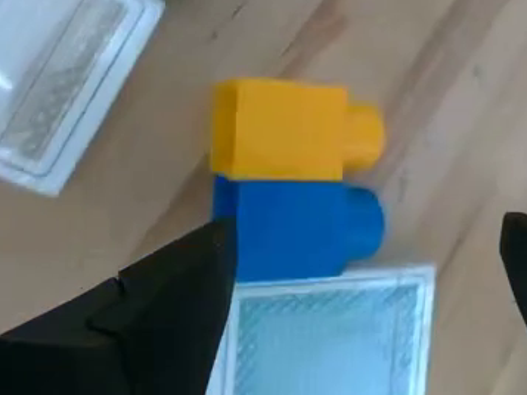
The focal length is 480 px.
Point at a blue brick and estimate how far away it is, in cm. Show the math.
Location: (310, 223)
Opposite edges: (295, 277), (300, 181)
Apparent size = √((300 - 295)² + (277 - 181)²) = 96 px
Physical size ≈ 3.0 cm
Depth = focal length × physical size / apparent size = 480 × 3.0 / 96 = 15.0 cm
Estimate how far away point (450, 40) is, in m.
0.216
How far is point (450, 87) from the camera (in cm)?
21.7
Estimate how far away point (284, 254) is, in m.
0.149
